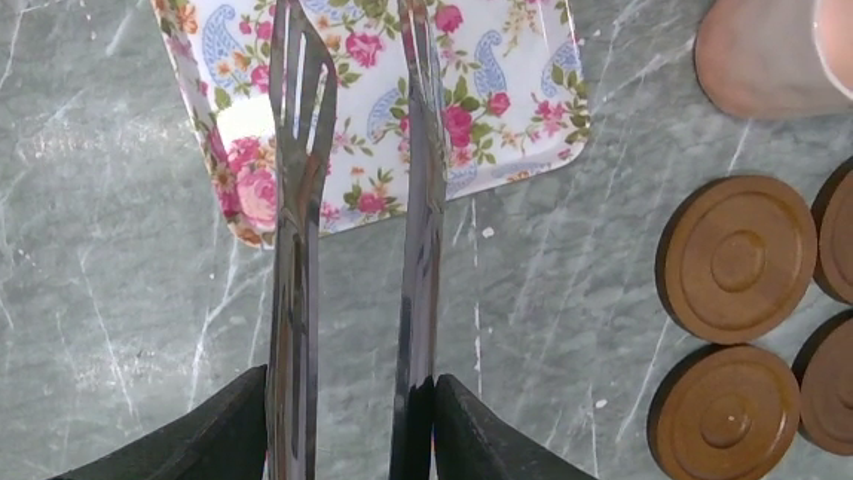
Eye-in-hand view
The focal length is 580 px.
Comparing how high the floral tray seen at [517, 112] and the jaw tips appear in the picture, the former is higher.
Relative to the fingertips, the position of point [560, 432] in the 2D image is lower.
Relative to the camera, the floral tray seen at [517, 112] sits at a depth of 0.337 meters.
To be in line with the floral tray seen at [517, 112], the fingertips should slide 0.086 meters right.
